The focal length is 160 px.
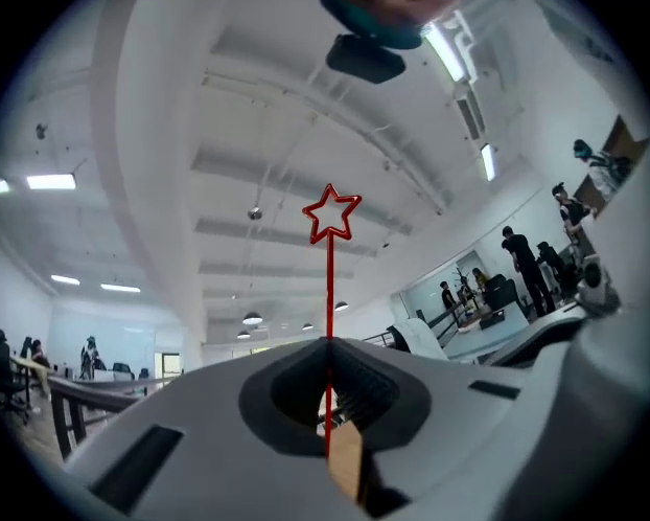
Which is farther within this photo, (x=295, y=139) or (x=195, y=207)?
(x=195, y=207)

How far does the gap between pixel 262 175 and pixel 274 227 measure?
1.13m

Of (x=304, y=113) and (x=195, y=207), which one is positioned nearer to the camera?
(x=304, y=113)

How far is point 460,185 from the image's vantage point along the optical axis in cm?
305.3

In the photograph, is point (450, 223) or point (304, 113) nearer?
point (304, 113)

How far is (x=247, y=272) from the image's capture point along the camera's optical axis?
155.08 inches

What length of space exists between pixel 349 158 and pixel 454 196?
326.1 cm

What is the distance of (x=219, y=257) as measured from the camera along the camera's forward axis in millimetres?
3277

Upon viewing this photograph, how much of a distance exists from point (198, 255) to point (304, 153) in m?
3.10

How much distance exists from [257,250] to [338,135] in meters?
2.79

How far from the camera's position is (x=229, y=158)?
179.8cm

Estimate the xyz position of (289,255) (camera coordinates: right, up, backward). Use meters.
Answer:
(-0.880, 0.118, -3.911)

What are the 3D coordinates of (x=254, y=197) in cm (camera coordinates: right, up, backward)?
(-118.2, 106.0, -241.3)

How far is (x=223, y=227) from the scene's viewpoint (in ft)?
8.84

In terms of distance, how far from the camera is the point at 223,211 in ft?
7.99

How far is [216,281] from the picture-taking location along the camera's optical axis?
3.84m

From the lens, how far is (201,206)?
2198 mm

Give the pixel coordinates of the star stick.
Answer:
(329,284)
